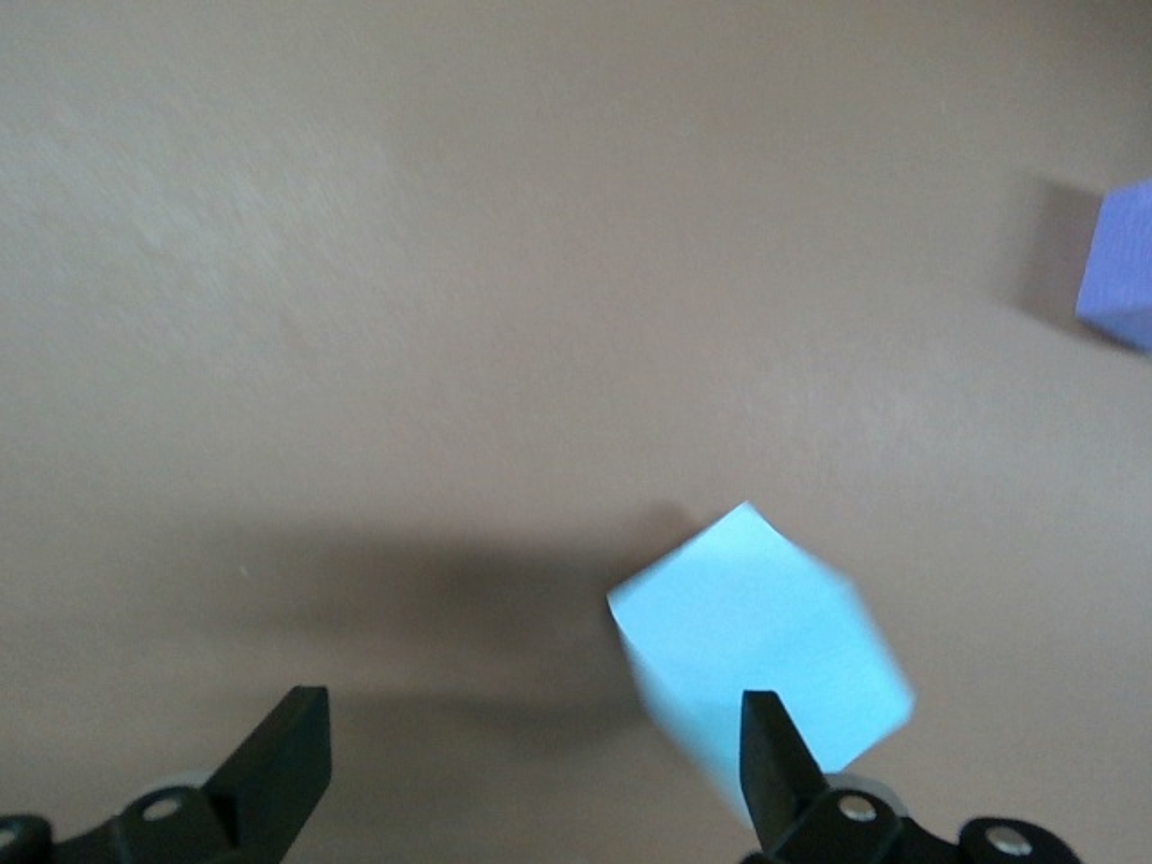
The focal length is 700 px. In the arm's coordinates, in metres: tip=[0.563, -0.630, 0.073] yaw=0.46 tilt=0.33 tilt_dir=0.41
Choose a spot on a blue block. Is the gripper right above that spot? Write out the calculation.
Blue block: pixel (755, 652)
Going straight down, the gripper lands at: (481, 606)
Error right in the picture ≈ 0.081 m
Error up in the picture ≈ -0.014 m
Picture right, in the arm's axes = (cos(yaw), sin(yaw)) = (cos(0.46), sin(0.46)) = (0.896, 0.444)
Picture up, in the arm's axes = (-sin(yaw), cos(yaw)) = (-0.444, 0.896)
Move = error right * picture right + error up * picture up = 0.081 * (0.896, 0.444) + (-0.014) * (-0.444, 0.896) = (0.079, 0.023) m
Goal = tip + move = (0.563, -0.630) + (0.079, 0.023) = (0.642, -0.607) m
Length of the move = sqrt(0.079^2 + 0.023^2) = 0.082 m
Lined up (within 0.02 m)? 0.082 >= 0.02, so no
